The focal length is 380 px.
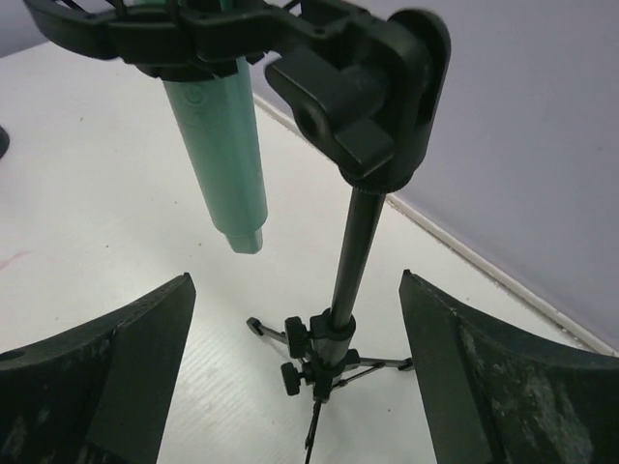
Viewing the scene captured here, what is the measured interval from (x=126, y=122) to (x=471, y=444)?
56.5 centimetres

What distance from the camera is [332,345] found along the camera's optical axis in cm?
20.4

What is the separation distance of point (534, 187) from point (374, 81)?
1.061 ft

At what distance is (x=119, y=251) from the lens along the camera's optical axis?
0.41m

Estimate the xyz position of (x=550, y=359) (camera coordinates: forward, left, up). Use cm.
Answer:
(6.6, -4.2, -2.2)

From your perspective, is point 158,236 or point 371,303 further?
point 158,236

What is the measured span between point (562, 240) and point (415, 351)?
0.29 m

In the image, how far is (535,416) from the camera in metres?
0.06

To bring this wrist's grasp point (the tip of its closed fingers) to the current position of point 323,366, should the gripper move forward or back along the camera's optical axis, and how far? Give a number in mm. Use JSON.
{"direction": "forward", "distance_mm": 95}

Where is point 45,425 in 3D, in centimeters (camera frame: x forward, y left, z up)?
(6.6, 4.7, -3.4)

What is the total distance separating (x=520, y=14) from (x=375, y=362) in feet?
0.96

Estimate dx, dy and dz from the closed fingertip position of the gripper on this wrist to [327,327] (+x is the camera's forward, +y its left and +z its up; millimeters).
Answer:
(48, -14, -29)

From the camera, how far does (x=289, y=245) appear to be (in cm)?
42.1

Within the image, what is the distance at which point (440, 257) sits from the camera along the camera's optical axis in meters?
0.42

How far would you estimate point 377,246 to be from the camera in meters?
0.42

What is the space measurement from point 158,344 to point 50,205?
1.374 ft

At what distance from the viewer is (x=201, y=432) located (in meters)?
0.31

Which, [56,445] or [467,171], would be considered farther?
[467,171]

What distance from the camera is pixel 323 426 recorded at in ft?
1.04

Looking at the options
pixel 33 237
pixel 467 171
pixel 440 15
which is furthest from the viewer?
pixel 33 237

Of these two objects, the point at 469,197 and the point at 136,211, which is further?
the point at 136,211

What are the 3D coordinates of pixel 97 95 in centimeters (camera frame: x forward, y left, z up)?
(55.5, 31.7, 20.5)

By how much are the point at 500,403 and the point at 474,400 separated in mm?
12

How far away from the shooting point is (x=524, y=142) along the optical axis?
0.32 m

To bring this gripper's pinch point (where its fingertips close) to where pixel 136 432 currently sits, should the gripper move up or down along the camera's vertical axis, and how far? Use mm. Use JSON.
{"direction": "down", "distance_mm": 33}

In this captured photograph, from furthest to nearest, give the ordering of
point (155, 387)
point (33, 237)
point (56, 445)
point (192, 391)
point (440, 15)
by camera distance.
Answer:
point (33, 237), point (192, 391), point (440, 15), point (155, 387), point (56, 445)

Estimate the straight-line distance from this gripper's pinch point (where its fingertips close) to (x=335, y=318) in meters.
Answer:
0.05
